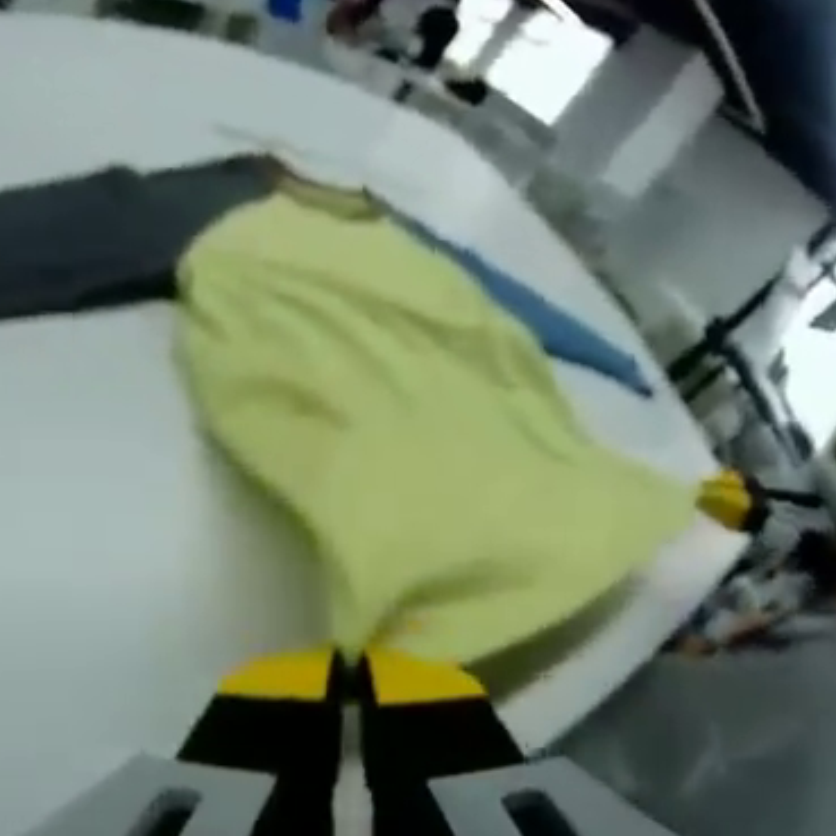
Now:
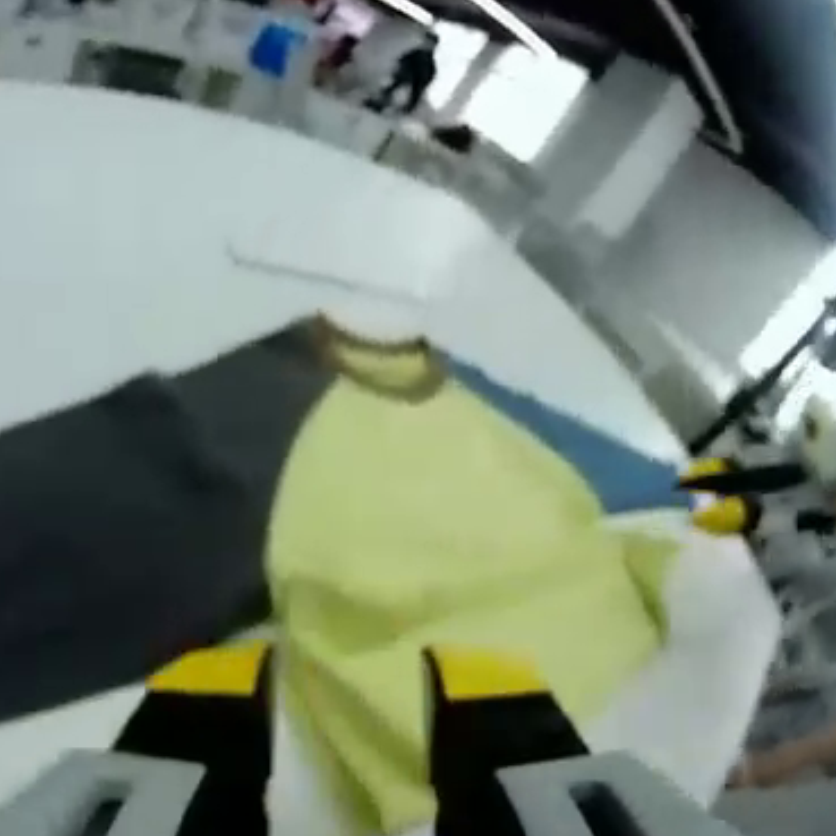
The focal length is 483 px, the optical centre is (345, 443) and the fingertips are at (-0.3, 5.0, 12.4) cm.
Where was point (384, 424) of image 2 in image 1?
[314, 228]
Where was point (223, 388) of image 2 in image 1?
[180, 184]
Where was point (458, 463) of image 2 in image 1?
[388, 271]
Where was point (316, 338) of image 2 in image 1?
[262, 168]
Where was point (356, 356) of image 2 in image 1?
[300, 187]
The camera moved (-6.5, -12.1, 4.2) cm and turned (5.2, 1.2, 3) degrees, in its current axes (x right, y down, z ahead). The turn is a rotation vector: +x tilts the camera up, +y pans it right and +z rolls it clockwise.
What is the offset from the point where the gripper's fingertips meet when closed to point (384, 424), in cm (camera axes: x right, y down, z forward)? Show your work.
Same point in image 1: (314, 228)
Lens distortion: too large to triangulate
Depth ≈ 32.3 cm
Right of the camera = (x − centre x) × depth ÷ focal length = (384 − 345) × 32.3 ÷ 483 = 2.6 cm
Down from the camera = (y − centre y) × depth ÷ focal length = (424 − 443) × 32.3 ÷ 483 = -1.3 cm
From the fingertips = (right, down, depth) − fingertips = (2.6, -1.3, 32.3) − (-0.3, 5.0, 12.4) = (2.9, -6.3, 19.9) cm
Between the fingers? no
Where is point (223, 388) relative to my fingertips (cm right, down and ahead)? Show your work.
Same point in image 1: (180, 184)
Lens distortion: too large to triangulate
Depth ≈ 27.2 cm
Right of the camera ≈ -7.1 cm
Down from the camera ≈ -3.2 cm
From the fingertips = (right, down, depth) − fingertips = (-7.1, -3.2, 27.2) − (-0.3, 5.0, 12.4) = (-6.8, -8.2, 14.8) cm
Between the fingers? no
